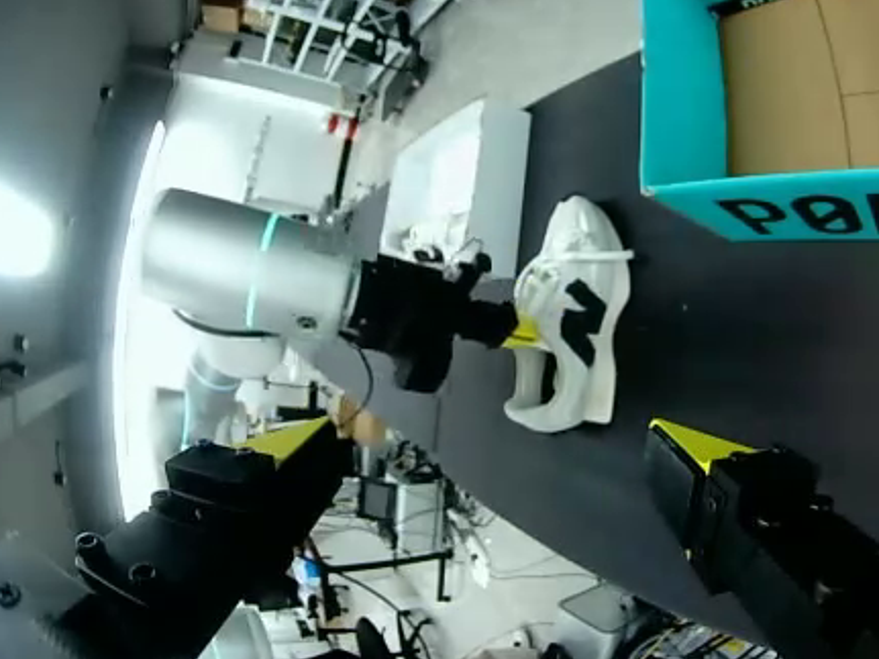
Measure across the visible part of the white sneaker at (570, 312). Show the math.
Actual span: about 27.5 cm
Opposite edges: (562, 429), (578, 197)
Span in pixels = sqrt((578 - 562)^2 + (429 - 197)^2) = 233 px
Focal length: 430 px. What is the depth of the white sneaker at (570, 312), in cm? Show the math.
Distance = focal length * actual span / span in pixels = 430 * 27.5 / 233 = 50.8 cm
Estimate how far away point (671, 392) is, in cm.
42.7
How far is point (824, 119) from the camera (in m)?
0.304
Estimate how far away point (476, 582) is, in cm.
180.9
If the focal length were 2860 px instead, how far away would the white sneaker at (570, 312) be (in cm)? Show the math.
Distance = focal length * actual span / span in pixels = 2860 * 27.5 / 233 = 337.6 cm
